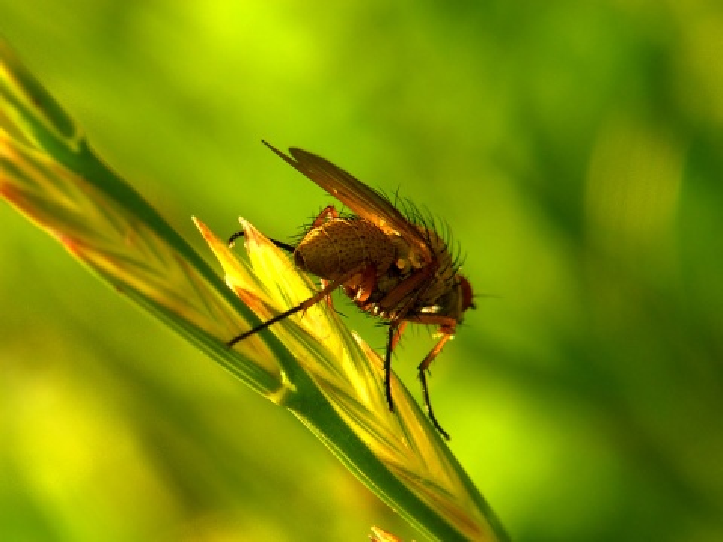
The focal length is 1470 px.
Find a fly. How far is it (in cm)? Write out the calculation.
Pixel: (375, 265)
Edges: (264, 142), (448, 437)
Size in pixels = √((448 - 264)² + (437 - 142)²) = 348 px
Real size ≈ 1.2 cm
Depth = focal length × real size / size in pixels = 1470 × 1.2 / 348 = 5.1 cm
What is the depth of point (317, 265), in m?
0.050
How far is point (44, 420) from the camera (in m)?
0.058
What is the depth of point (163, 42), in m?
0.061
